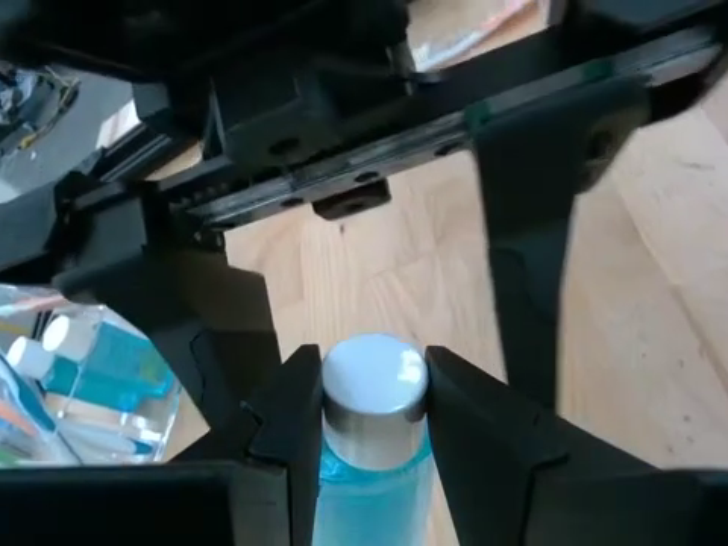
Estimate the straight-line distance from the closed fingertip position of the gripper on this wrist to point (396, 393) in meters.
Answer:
0.015

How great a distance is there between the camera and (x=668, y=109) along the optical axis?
125 mm

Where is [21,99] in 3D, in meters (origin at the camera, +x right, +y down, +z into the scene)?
(-2.889, -1.470, 3.925)

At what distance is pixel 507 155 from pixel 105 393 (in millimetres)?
295

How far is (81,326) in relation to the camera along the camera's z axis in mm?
285

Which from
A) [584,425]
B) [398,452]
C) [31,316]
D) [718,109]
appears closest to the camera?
[398,452]

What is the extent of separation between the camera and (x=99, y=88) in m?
3.330

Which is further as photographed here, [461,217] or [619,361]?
[461,217]

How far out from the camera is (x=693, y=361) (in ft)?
0.656

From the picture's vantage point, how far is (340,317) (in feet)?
0.982

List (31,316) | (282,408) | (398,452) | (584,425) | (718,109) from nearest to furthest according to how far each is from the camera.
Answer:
(282,408) → (398,452) → (584,425) → (718,109) → (31,316)

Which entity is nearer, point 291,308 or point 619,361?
point 619,361

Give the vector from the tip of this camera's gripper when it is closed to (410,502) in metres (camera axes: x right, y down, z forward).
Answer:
(0.009, 0.035, 0.008)

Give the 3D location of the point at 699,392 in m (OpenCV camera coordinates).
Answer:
(0.127, 0.045, 0.195)

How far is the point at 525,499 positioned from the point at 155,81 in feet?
0.328

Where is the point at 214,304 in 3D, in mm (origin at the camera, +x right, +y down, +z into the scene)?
(-38, 8, 122)

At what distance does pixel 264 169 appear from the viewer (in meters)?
0.116

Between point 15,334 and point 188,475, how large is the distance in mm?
336

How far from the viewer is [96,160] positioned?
556 millimetres

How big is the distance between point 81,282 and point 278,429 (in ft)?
0.225

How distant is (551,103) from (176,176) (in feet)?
0.273

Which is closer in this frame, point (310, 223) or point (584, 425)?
point (584, 425)

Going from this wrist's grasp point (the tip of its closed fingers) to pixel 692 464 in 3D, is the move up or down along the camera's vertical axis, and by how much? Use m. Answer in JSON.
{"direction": "down", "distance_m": 0.050}

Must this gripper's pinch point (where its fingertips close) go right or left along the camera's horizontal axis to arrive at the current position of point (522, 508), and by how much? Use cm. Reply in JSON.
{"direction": "right", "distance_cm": 1.8}

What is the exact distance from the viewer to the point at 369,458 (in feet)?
0.341

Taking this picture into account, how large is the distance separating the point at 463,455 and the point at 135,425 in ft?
0.964

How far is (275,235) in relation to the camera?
0.364m
